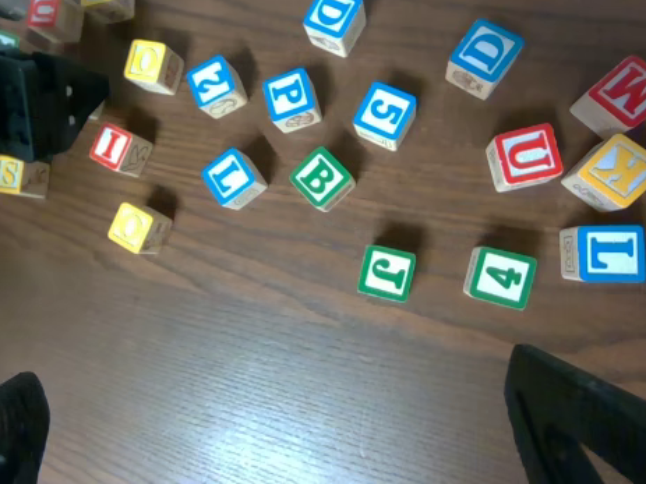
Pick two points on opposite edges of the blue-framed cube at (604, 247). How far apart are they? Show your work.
True span ≈ 3.1 cm
Edges: (604, 225), (604, 282)
Span in the image = 282 − 225 = 57 px
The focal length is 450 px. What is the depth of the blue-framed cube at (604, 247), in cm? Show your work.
Depth = focal length × true span ÷ span in the image = 450 × 3.1 ÷ 57 = 24.5 cm
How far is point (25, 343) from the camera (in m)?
0.393
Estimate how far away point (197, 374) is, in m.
0.341
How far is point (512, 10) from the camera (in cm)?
28.9
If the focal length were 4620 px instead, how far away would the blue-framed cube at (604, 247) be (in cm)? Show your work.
Depth = focal length × true span ÷ span in the image = 4620 × 3.1 ÷ 57 = 251.3 cm
